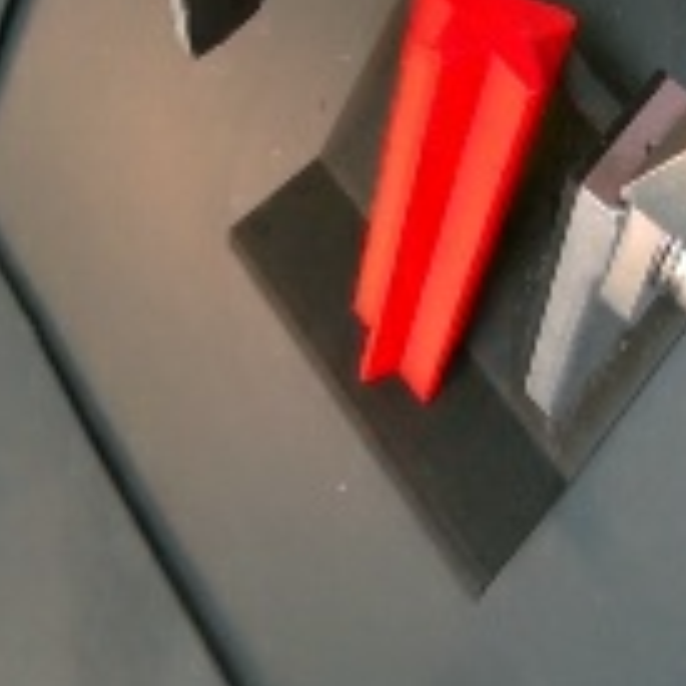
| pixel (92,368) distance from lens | 36 centimeters |
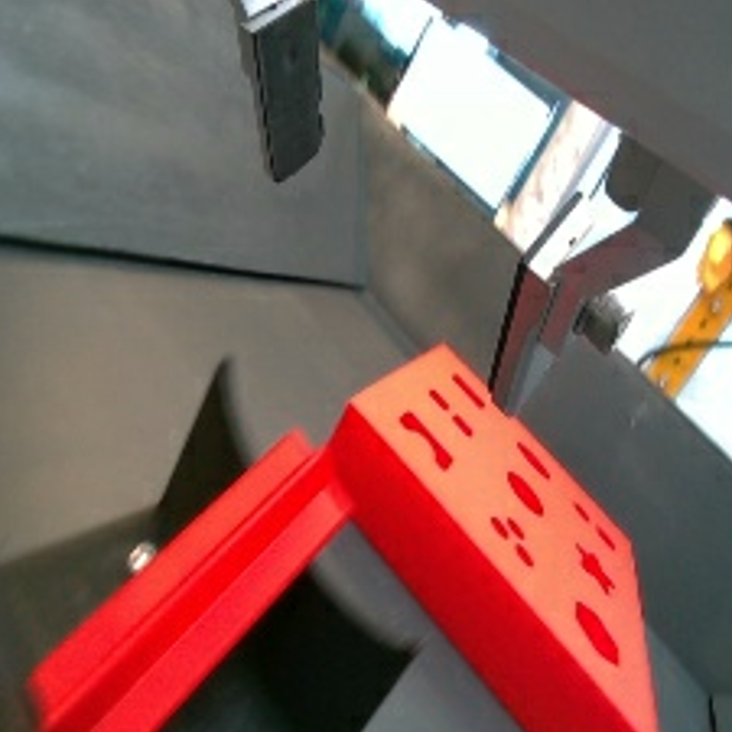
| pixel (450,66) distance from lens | 215 centimeters |
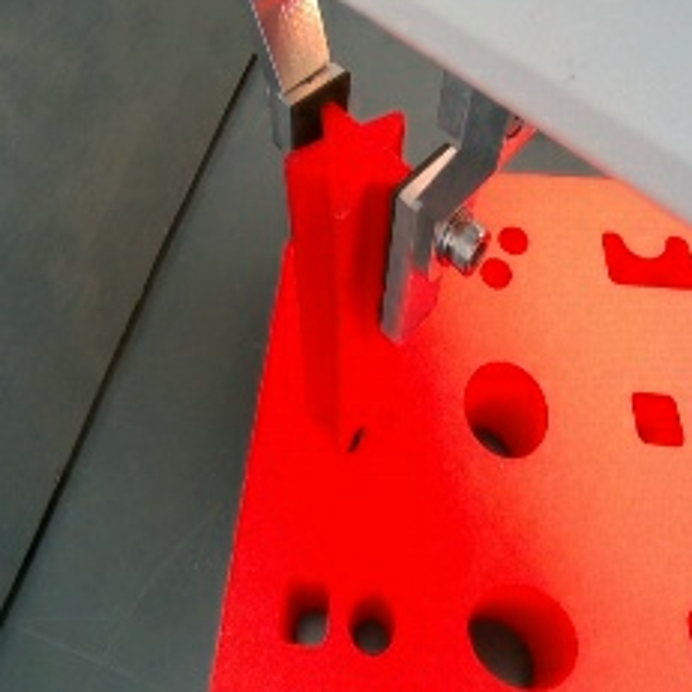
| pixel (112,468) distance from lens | 25 centimeters |
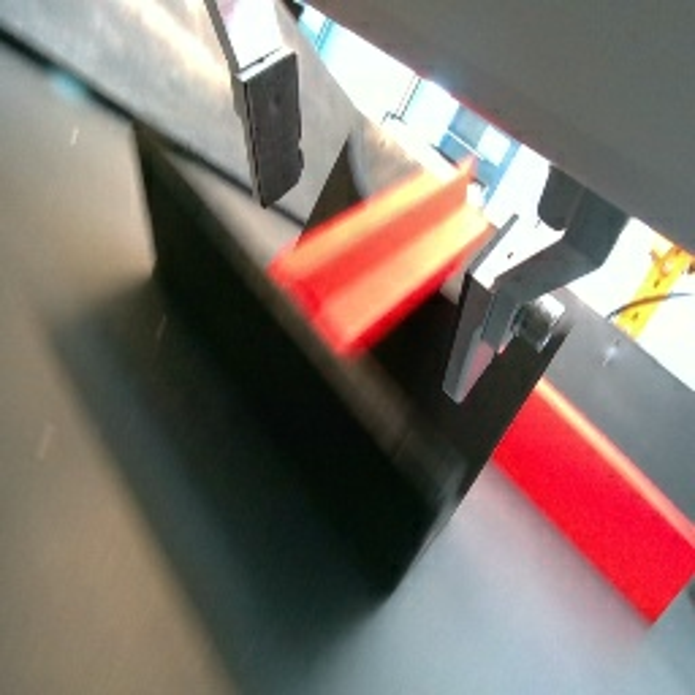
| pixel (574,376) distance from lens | 54 centimeters |
